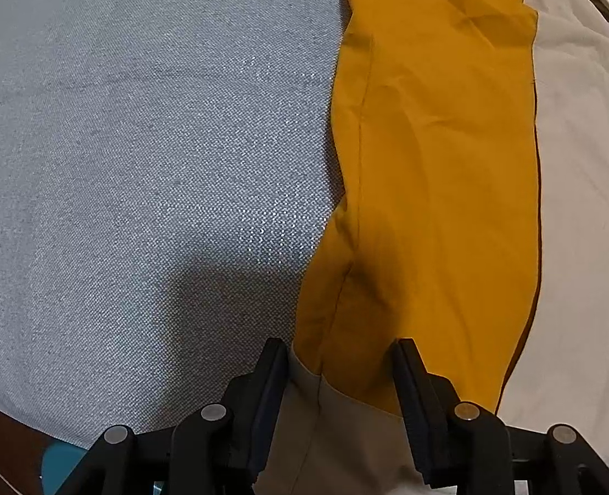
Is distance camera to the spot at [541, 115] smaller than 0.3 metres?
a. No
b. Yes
b
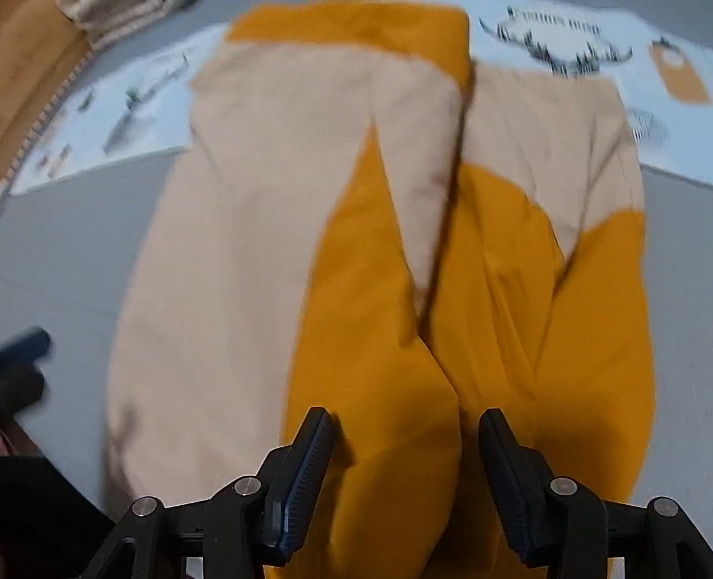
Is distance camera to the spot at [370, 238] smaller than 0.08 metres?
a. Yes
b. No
b
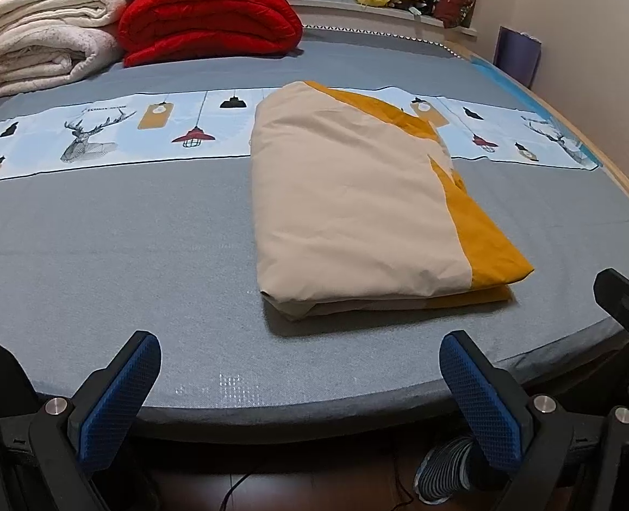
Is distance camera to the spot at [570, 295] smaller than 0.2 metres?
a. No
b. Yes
a
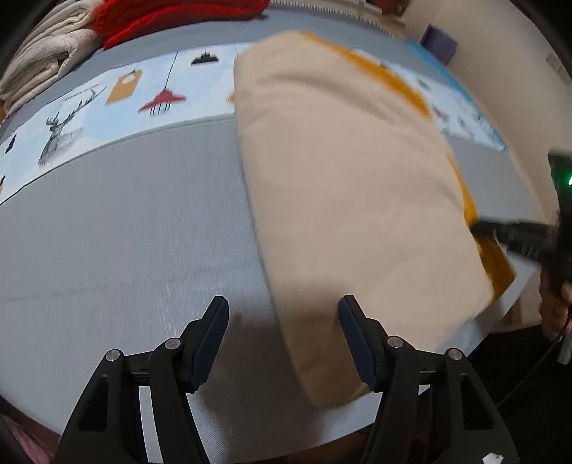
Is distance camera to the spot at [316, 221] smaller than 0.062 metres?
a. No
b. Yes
a
